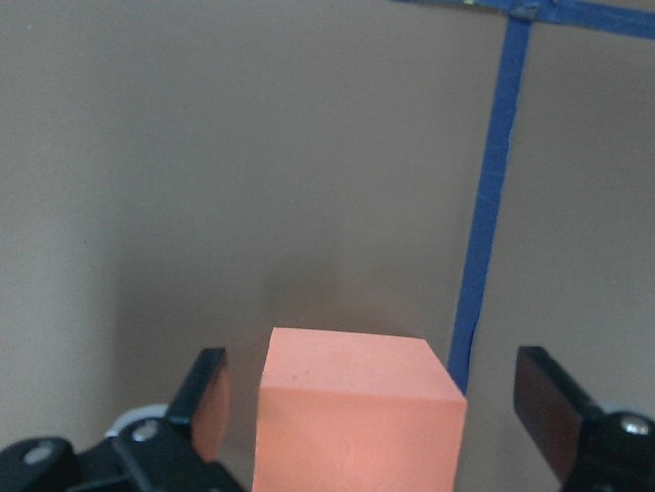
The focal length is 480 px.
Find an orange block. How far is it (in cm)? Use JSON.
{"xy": [362, 410], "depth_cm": 13.9}
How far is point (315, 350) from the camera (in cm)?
17.3
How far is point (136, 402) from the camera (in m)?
0.199
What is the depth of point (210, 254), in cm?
19.3
